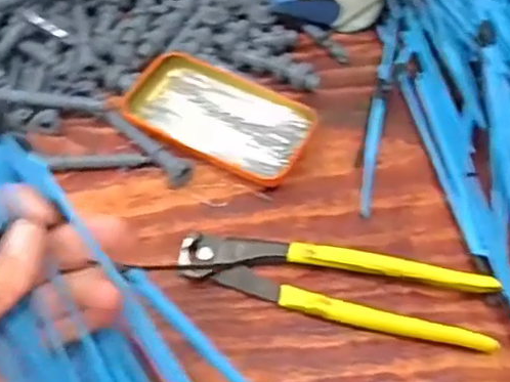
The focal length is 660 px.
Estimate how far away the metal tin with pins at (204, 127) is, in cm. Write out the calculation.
Opposite edges: (137, 78), (300, 154)
Real size across the line of sight: about 14.3 cm
Apparent size = sqrt((300 - 137)^2 + (154 - 78)^2) = 180 px
Depth = focal length * real size / apparent size = 660 * 14.3 / 180 = 52.4 cm
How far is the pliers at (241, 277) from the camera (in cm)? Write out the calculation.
Opposite edges: (185, 277), (497, 340)
Real size across the line of sight: about 20.7 cm
Apparent size = sqrt((497 - 185)^2 + (340 - 277)^2) = 318 px
Depth = focal length * real size / apparent size = 660 * 20.7 / 318 = 43.0 cm
